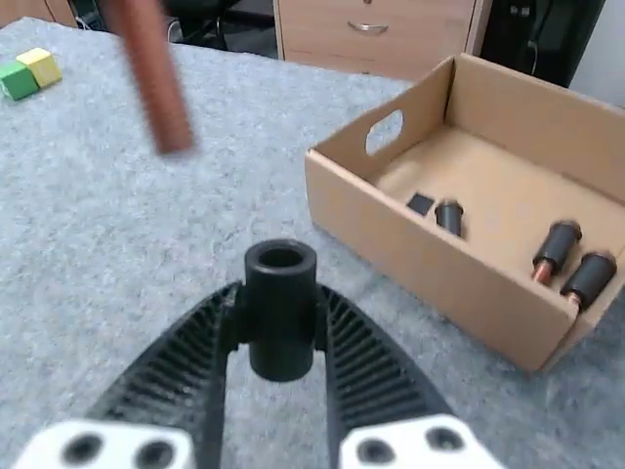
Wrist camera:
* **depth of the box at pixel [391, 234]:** 27.9 cm
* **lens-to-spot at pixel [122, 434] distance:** 7.3 cm
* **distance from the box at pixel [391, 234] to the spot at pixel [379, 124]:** 16.9 cm
